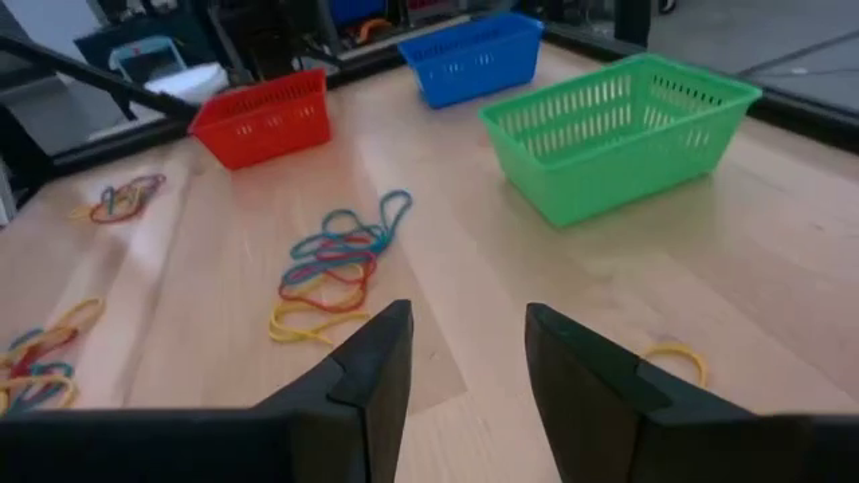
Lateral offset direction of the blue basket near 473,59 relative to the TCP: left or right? right
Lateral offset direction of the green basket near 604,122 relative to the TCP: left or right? right
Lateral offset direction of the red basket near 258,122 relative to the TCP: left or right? left
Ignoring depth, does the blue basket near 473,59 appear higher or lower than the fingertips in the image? higher
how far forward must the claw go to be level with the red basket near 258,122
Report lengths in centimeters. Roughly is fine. 38 cm
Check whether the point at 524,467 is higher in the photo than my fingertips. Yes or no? no
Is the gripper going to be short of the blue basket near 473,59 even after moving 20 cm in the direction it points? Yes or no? yes
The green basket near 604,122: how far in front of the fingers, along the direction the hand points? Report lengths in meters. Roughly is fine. 0.28 m
